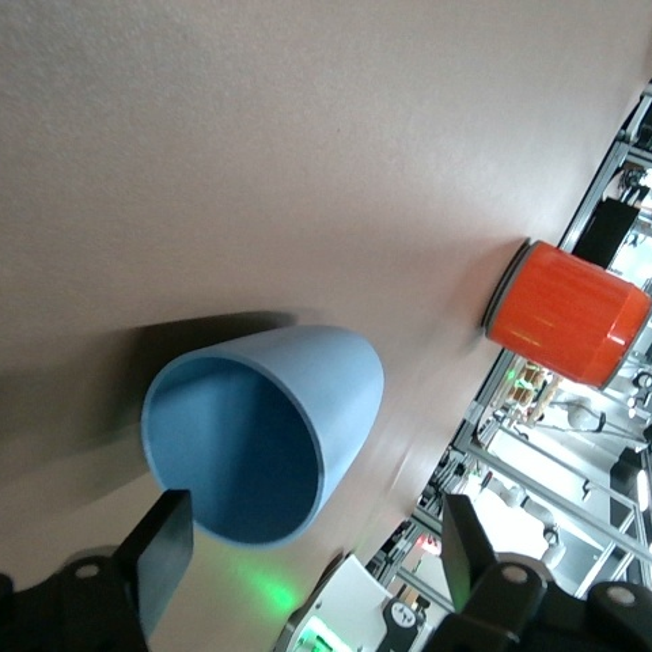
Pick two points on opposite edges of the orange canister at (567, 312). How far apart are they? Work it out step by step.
True size ≈ 17.2 cm
Opposite edges: (541, 364), (592, 264)
Apparent size = √((592 − 541)² + (364 − 264)²) = 112 px
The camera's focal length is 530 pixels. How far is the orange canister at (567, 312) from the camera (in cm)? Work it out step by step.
Depth = focal length × true size ÷ apparent size = 530 × 17.2 ÷ 112 = 81.4 cm
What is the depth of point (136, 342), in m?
0.182
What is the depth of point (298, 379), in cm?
17.9
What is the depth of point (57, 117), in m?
0.121
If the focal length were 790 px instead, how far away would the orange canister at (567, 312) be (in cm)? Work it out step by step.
Depth = focal length × true size ÷ apparent size = 790 × 17.2 ÷ 112 = 121.3 cm
